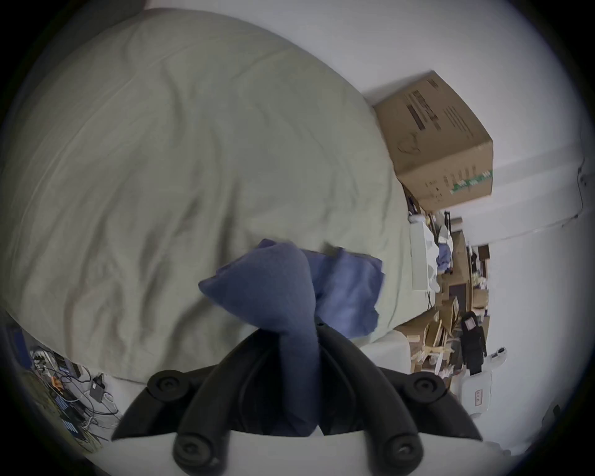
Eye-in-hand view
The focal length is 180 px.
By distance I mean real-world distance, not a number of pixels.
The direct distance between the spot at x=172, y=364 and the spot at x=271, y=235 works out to 222 mm.
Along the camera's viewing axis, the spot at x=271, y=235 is 254 mm out.
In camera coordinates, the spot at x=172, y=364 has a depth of 136 mm.
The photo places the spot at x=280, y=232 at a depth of 265 mm.
